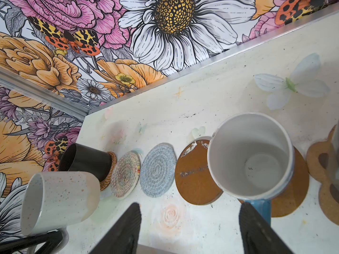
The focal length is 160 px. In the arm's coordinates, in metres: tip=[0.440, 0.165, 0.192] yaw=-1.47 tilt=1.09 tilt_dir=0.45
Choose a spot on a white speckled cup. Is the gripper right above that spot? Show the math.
White speckled cup: at (57, 198)
Spot straight below the gripper: (257, 214)
Offset right in the image ≈ -0.267 m
Offset up in the image ≈ 0.022 m
Image right, in the arm's axes = (cos(yaw), sin(yaw)) = (cos(-1.47), sin(-1.47)) = (0.101, -0.995)
Image up, in the arm's axes = (-sin(yaw), cos(yaw)) = (0.995, 0.101)
Move = offset right × image right + offset up × image up = -0.267 × (0.101, -0.995) + 0.022 × (0.995, 0.101) = (-0.005, 0.268) m
Goal = tip + move = (0.440, 0.165) + (-0.005, 0.268) = (0.435, 0.433) m
Length of the move = √((-0.005)² + 0.268²) = 0.268 m
Lined up (within 0.02 m)? 0.268 ≥ 0.02, so no
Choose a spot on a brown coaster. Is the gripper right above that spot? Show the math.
Brown coaster: at (294, 191)
Spot straight below the gripper: (257, 214)
Offset right in the image ≈ 0.054 m
Offset up in the image ≈ 0.024 m
Image right, in the arm's axes = (cos(yaw), sin(yaw)) = (cos(-1.47), sin(-1.47)) = (0.101, -0.995)
Image up, in the arm's axes = (-sin(yaw), cos(yaw)) = (0.995, 0.101)
Move = offset right × image right + offset up × image up = 0.054 × (0.101, -0.995) + 0.024 × (0.995, 0.101) = (0.029, -0.051) m
Goal = tip + move = (0.440, 0.165) + (0.029, -0.051) = (0.469, 0.114) m
Length of the move = √(0.029² + (-0.051)²) = 0.059 m
Lined up (within 0.02 m)? 0.059 ≥ 0.02, so no
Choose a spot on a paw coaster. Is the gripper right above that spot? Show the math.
Paw coaster: at (321, 164)
Spot straight below the gripper: (257, 214)
Offset right in the image ≈ 0.093 m
Offset up in the image ≈ 0.052 m
Image right, in the arm's axes = (cos(yaw), sin(yaw)) = (cos(-1.47), sin(-1.47)) = (0.101, -0.995)
Image up, in the arm's axes = (-sin(yaw), cos(yaw)) = (0.995, 0.101)
Move = offset right × image right + offset up × image up = 0.093 × (0.101, -0.995) + 0.052 × (0.995, 0.101) = (0.061, -0.087) m
Goal = tip + move = (0.440, 0.165) + (0.061, -0.087) = (0.501, 0.078) m
Length of the move = √(0.061² + (-0.087)²) = 0.106 m
Lined up (within 0.02 m)? 0.106 ≥ 0.02, so no
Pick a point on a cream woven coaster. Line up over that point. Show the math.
Cream woven coaster: at (126, 175)
Spot straight below the gripper: (257, 214)
Offset right in the image ≈ -0.300 m
Offset up in the image ≈ 0.084 m
Image right, in the arm's axes = (cos(yaw), sin(yaw)) = (cos(-1.47), sin(-1.47)) = (0.101, -0.995)
Image up, in the arm's axes = (-sin(yaw), cos(yaw)) = (0.995, 0.101)
Move = offset right × image right + offset up × image up = -0.300 × (0.101, -0.995) + 0.084 × (0.995, 0.101) = (0.053, 0.307) m
Goal = tip + move = (0.440, 0.165) + (0.053, 0.307) = (0.493, 0.472) m
Length of the move = √(0.053² + 0.307²) = 0.312 m
Lined up before the move (within 0.02 m)? 0.312 ≥ 0.02, so no
